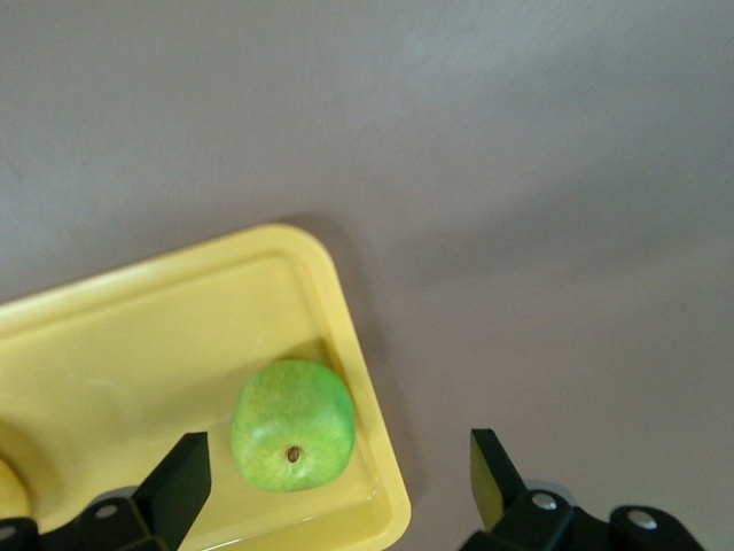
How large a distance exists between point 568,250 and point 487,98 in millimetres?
121

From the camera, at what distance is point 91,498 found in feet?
1.071

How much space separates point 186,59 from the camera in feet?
0.846

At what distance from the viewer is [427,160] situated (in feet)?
0.948

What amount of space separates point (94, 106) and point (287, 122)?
0.113 metres

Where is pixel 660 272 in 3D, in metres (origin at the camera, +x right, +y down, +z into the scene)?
(0.217, -0.004, 0.328)

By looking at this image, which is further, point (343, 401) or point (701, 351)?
point (701, 351)

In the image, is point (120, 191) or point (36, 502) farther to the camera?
point (36, 502)

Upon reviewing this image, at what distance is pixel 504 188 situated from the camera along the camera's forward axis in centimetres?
29.9

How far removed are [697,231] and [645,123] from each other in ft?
0.304

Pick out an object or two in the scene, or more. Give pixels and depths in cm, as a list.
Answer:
- apple [294,427]: 25.4 cm
- tray [138,343]: 29.7 cm

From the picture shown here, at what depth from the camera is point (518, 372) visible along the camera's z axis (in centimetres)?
34.1

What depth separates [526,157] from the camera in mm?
294

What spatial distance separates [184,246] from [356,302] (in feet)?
0.394

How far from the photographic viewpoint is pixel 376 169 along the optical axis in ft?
0.943

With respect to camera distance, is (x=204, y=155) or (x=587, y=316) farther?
(x=587, y=316)

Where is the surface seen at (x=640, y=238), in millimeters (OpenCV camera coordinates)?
(196, -28, 319)

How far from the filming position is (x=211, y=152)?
274mm
